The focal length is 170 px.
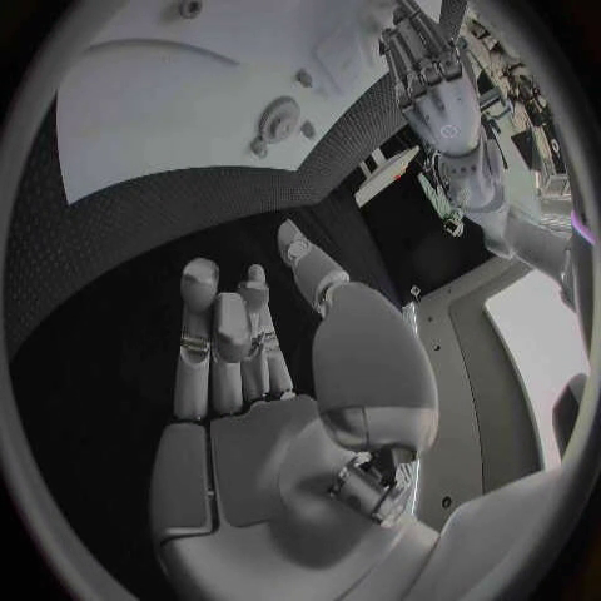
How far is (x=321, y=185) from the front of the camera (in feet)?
1.827

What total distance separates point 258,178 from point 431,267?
332.4 cm

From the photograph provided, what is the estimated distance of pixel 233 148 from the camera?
7.06 inches

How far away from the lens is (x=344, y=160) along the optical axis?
1.556 feet

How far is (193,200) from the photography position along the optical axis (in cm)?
20.9

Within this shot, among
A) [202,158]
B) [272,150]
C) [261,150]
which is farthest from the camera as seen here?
[272,150]

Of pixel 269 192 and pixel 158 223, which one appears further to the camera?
pixel 269 192

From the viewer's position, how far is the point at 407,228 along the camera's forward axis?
2.432 meters

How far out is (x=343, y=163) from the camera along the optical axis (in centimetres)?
48.5

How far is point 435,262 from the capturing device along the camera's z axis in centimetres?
236.5

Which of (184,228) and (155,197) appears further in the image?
(184,228)

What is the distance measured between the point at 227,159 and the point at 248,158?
39 millimetres

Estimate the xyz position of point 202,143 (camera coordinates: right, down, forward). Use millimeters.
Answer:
(-104, -140, 140)

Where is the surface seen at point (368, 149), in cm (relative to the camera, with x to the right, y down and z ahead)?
(26.4, -43.4, 48.8)

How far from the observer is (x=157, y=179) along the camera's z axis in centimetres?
13.2

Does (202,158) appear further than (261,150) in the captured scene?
No

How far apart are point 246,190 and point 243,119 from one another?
0.147 meters

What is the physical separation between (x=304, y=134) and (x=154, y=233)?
264 mm

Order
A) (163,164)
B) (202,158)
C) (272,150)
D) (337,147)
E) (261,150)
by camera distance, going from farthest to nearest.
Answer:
(337,147)
(272,150)
(261,150)
(202,158)
(163,164)

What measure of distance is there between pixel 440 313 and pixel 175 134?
3.397 m

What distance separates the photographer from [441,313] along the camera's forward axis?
2.252 metres

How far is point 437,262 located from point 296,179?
317.2 centimetres

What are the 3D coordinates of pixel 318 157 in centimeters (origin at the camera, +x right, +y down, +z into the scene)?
(5.6, -27.9, 35.6)
